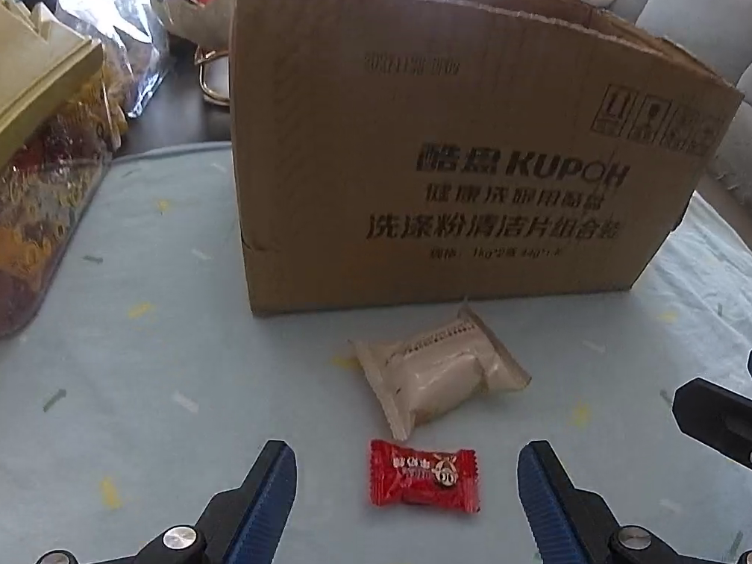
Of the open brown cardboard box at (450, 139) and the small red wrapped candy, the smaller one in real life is the small red wrapped candy.
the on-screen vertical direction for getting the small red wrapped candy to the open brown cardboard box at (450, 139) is up
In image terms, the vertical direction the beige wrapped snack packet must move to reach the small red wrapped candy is down.
